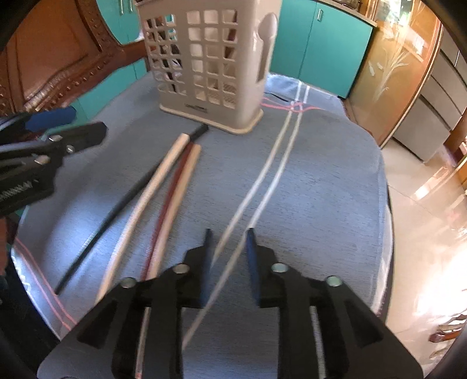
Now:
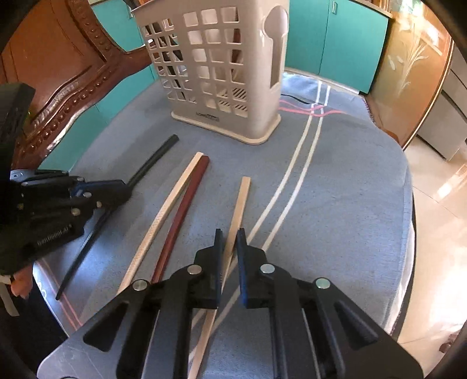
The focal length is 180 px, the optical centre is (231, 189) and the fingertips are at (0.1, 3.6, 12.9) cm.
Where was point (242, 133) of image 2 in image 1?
[228, 123]
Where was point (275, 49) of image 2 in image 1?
[264, 49]
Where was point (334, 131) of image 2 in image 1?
[311, 124]
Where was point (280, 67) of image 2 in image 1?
[266, 66]
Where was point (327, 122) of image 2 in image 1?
[306, 116]
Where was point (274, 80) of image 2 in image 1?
[260, 77]
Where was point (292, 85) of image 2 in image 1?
[274, 84]
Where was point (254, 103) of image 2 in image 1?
[241, 95]
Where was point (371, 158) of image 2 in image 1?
[347, 149]
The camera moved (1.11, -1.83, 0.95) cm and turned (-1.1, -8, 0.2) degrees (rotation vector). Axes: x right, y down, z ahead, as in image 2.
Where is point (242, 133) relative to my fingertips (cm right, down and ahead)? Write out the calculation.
Match in image 1: (228, 123)
Lens distortion: too large to triangulate
Estimated depth ≈ 17.4 cm
Right of the camera ≈ 1.1 cm
Down from the camera ≈ -5.6 cm
Offset = (right, down, depth) - fingertips = (1.1, -5.6, 17.4) - (0.1, 3.6, 12.9) = (1.0, -9.2, 4.5) cm
Would the fingertips close on that exact spot? no
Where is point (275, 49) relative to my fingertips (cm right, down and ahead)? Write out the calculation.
Match in image 1: (264, 49)
Lens distortion: too large to triangulate
Estimated depth ≈ 11.7 cm
Right of the camera ≈ 3.9 cm
Down from the camera ≈ -12.1 cm
Offset = (right, down, depth) - fingertips = (3.9, -12.1, 11.7) - (0.1, 3.6, 12.9) = (3.8, -15.7, -1.2) cm
Would the fingertips close on that exact spot? no
